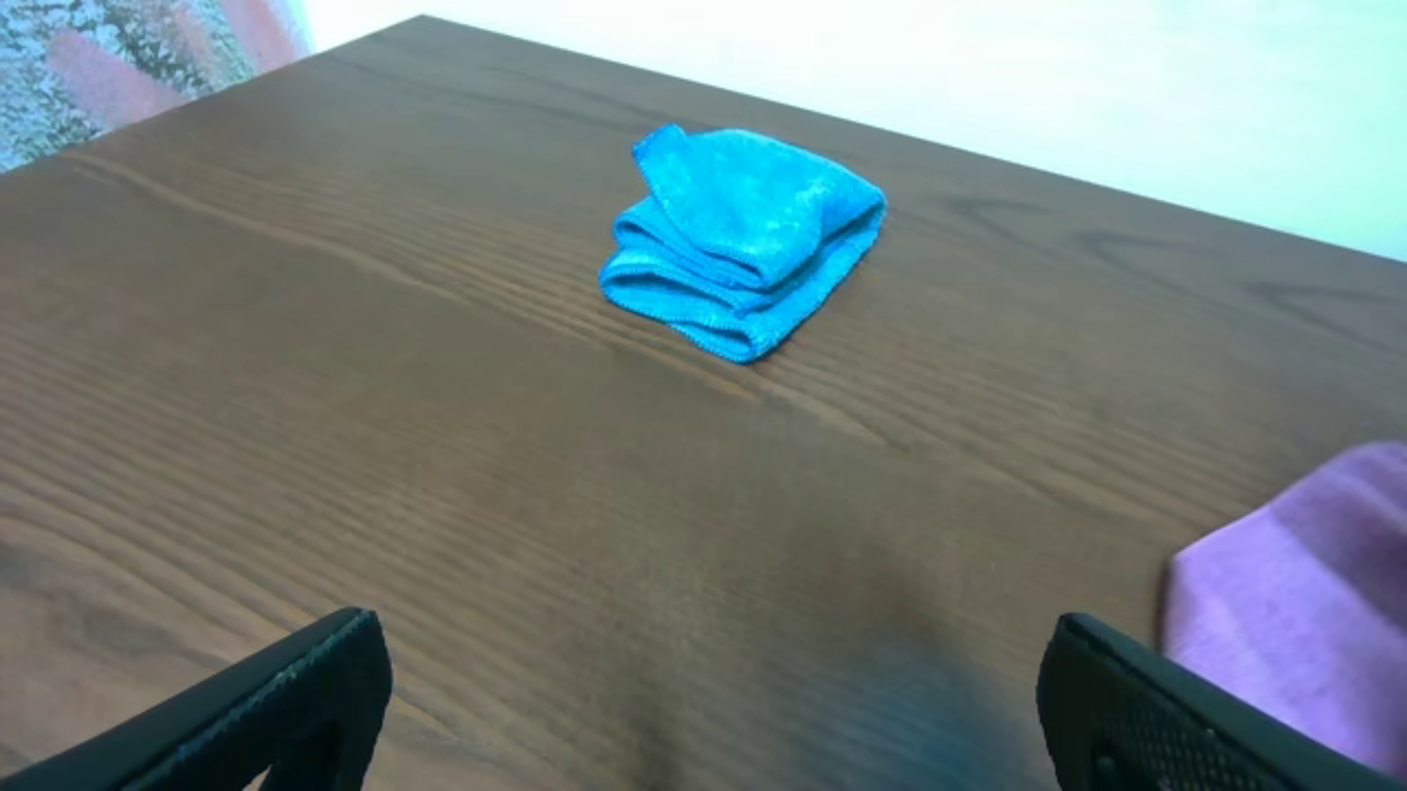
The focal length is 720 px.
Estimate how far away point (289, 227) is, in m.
0.405
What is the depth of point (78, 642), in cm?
22.6
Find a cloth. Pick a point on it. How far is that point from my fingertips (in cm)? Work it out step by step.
Where the fingertips would meet: at (701, 649), depth ~ 9.5 cm
Cloth: at (750, 231), depth ~ 37.2 cm
Ahead = object depth - fingertip depth = 37.2 - 9.5 = 27.7 cm
Right of the fingertips ~ 2.3 cm
Down from the fingertips ~ -12.0 cm
Distance = sqrt(ahead**2 + right**2 + down**2) = sqrt(27.7**2 + 2.3**2 + (-12.0)**2) = 30.3 cm
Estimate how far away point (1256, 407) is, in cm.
36.8
